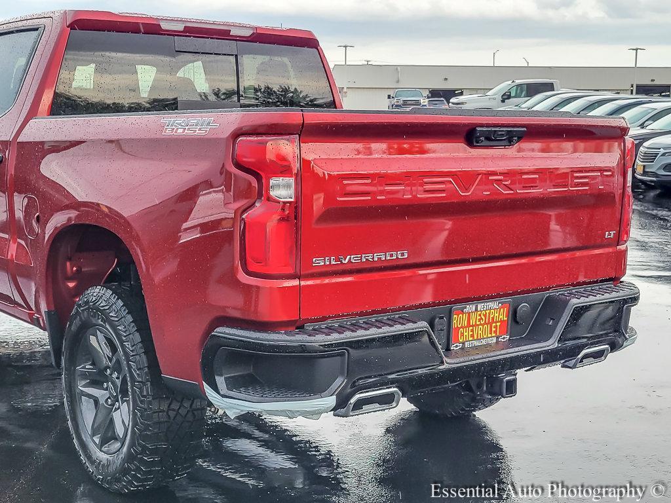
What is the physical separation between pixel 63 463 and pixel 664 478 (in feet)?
9.51

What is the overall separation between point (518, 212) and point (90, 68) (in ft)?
7.86

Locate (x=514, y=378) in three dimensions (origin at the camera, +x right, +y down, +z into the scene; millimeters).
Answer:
(818, 582, 4086)

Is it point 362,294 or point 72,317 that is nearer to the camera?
point 362,294

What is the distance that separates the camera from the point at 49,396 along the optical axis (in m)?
5.44

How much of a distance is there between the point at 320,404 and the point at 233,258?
2.02 feet

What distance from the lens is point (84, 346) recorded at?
4.16m

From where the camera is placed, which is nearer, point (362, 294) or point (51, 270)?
point (362, 294)

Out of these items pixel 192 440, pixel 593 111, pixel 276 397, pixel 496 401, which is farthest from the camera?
pixel 593 111

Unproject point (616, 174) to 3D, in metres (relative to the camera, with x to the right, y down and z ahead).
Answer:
(1.32, -0.36, 4.20)

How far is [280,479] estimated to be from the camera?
4.20 metres

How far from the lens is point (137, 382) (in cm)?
371

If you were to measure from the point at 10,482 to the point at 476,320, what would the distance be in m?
2.29

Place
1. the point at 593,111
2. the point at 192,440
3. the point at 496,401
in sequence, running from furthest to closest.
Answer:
the point at 593,111 → the point at 496,401 → the point at 192,440

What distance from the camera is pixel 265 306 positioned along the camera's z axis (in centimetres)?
323

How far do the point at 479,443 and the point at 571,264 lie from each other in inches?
45.2

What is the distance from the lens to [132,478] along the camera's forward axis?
3.85 meters

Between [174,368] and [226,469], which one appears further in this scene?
[226,469]

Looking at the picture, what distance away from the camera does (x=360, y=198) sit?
335 cm

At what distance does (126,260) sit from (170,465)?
0.96m

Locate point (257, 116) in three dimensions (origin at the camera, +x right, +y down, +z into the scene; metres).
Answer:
(-0.28, -0.48, 3.20)

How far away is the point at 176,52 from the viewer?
5.04 meters

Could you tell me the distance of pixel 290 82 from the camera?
5.45 m
